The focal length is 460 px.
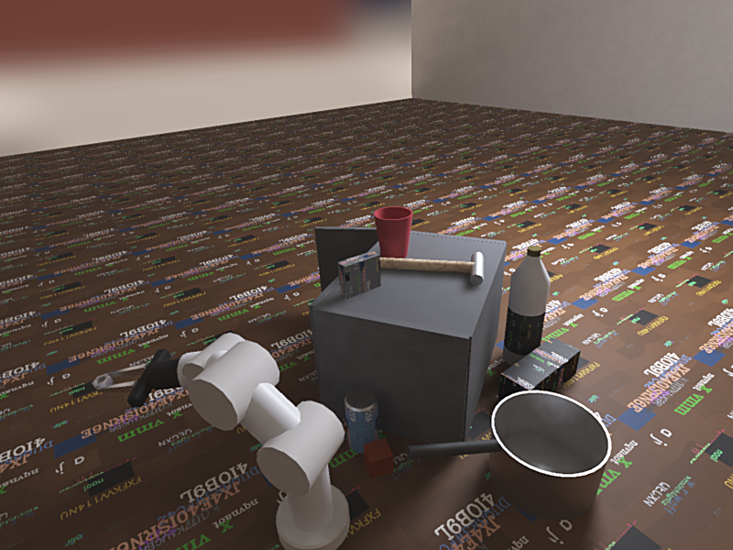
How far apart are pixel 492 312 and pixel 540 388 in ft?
0.64

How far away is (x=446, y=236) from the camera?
1201mm

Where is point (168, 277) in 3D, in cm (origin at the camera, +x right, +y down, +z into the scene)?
(-73.7, 0.9, 170.4)

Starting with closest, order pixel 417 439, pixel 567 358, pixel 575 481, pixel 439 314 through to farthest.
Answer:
pixel 575 481 < pixel 439 314 < pixel 417 439 < pixel 567 358

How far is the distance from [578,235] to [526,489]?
1.34m

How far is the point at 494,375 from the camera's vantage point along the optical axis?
1.13 metres

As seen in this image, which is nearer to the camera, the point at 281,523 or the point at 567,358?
the point at 281,523

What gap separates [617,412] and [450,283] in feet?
1.53

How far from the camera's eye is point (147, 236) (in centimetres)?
208.7

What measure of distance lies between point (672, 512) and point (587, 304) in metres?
0.70

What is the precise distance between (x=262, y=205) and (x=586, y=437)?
6.287 ft

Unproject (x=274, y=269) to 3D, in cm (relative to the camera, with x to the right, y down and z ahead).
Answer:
(-34.5, -1.9, 171.5)

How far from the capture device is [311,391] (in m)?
1.11

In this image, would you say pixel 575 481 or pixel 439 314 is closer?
pixel 575 481

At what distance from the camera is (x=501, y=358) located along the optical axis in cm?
118.9

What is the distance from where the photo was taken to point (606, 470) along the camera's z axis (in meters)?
0.88

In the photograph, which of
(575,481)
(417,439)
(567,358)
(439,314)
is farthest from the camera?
(567,358)

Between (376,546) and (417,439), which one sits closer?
(376,546)

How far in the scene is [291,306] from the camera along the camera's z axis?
4.832ft

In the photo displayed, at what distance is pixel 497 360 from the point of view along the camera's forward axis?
1.18m

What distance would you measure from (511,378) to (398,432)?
27.9 centimetres

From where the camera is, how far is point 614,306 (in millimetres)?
1381

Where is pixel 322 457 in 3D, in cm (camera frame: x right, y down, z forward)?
(-6.7, 27.4, 68.6)
